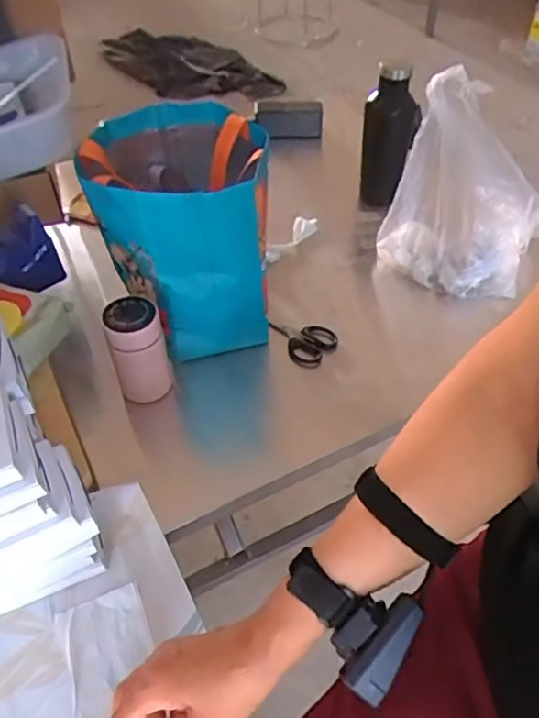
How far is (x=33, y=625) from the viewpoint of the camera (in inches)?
20.51

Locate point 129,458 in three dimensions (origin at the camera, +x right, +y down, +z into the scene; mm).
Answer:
(-198, 141, 849)

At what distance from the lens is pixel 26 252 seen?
31.32 inches

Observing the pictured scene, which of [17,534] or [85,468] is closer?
[17,534]

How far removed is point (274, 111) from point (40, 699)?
1076mm

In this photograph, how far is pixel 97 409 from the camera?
83.9 cm

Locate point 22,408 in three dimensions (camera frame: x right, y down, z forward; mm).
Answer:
(-206, 42, 502)

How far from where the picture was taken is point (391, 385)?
30.50 inches

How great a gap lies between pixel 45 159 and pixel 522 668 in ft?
2.89

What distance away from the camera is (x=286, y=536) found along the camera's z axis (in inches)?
35.10

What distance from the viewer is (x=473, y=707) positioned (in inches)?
17.09

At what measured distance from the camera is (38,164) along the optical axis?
0.92 metres

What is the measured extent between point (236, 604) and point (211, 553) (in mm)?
105

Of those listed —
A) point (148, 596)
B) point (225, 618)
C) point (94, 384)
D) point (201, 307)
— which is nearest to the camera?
point (148, 596)

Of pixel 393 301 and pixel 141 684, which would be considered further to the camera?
pixel 393 301

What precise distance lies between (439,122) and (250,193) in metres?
0.34

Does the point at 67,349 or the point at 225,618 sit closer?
the point at 67,349

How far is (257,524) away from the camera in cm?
88.5

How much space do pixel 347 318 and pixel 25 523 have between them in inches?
20.83

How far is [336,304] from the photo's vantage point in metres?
0.89

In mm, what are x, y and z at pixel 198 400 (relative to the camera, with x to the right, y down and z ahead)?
(-95, 55, 798)

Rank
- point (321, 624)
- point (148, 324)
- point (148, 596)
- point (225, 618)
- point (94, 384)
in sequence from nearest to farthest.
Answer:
1. point (321, 624)
2. point (148, 596)
3. point (148, 324)
4. point (94, 384)
5. point (225, 618)

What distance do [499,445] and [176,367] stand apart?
0.52m
